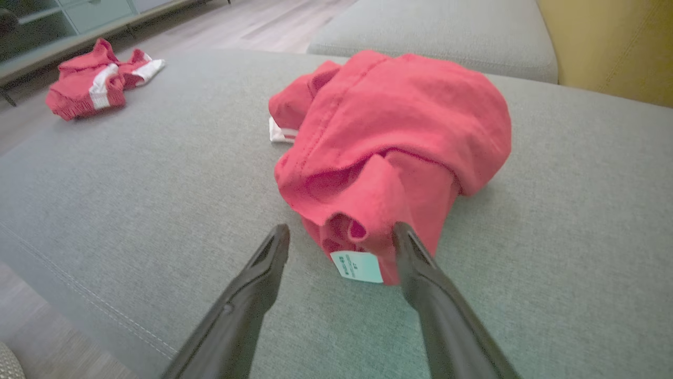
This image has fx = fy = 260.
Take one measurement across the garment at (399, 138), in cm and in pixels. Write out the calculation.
Physical span ≈ 15.4 cm
Opposite edges: (301, 216), (482, 74)
Span in pixels = √((482 - 301)² + (216 - 74)²) = 230 px
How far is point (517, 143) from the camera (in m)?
0.248
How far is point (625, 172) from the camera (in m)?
0.221
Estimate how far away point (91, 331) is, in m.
0.192
